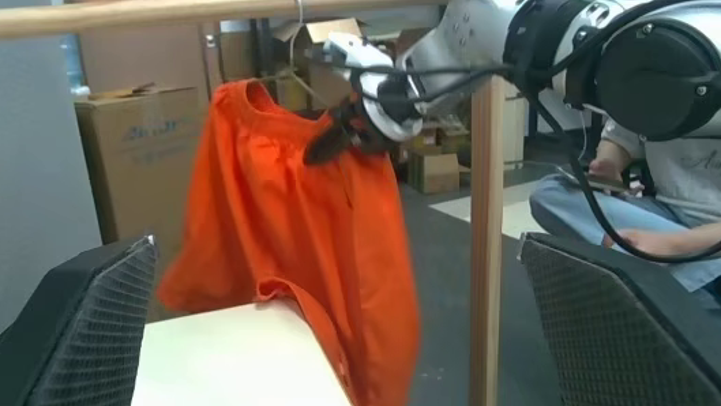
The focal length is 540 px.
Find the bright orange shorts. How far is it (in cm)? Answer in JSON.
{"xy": [296, 215], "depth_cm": 56.0}
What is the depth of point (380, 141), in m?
0.473
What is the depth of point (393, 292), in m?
0.540
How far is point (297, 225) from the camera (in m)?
0.563
